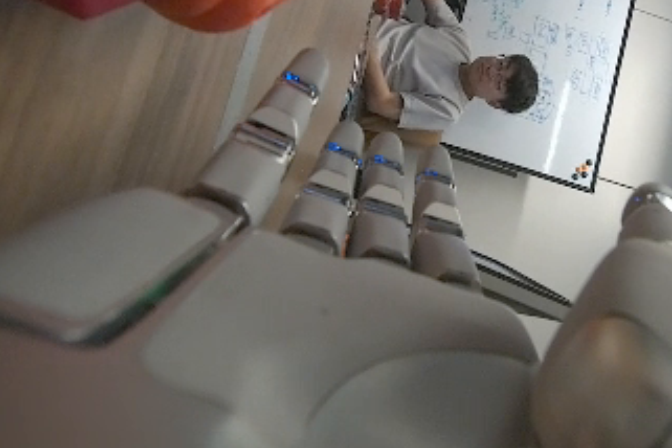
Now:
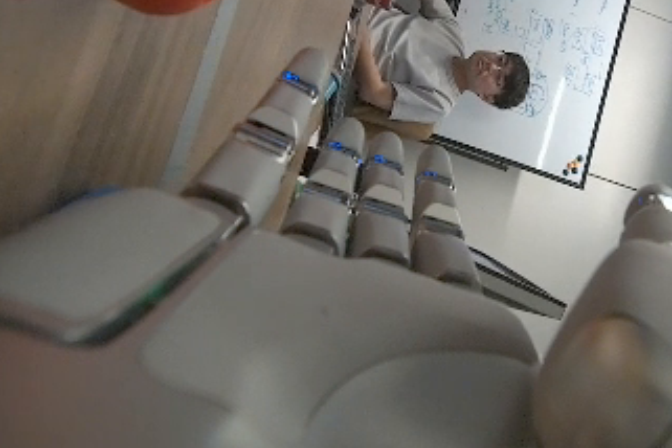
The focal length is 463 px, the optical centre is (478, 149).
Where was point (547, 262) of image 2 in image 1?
[558, 267]
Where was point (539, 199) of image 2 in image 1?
[548, 204]
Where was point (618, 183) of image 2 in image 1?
[625, 185]
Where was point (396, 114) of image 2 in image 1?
[404, 122]
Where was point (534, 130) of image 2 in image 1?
[542, 135]
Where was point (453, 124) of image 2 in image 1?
[462, 132]
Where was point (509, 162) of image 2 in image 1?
[518, 168]
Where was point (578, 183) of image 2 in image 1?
[588, 187]
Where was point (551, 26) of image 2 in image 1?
[556, 30]
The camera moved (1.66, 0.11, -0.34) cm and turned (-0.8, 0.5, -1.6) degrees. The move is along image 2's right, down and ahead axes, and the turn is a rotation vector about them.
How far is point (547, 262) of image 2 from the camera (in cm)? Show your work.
In image 1: (558, 267)
Lens distortion: small, but non-square pixels can throw off triangulation
Depth ≈ 224.8 cm
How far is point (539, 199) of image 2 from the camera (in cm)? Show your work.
In image 1: (548, 204)
Lens distortion: small
With the camera's turn undone = (548, 204) rotated by (0.8, -0.5, 1.6) degrees = (542, 199)
Disparity in x = 542 - 539 = 3 px, too small to triangulate
Depth ≈ 224.0 cm
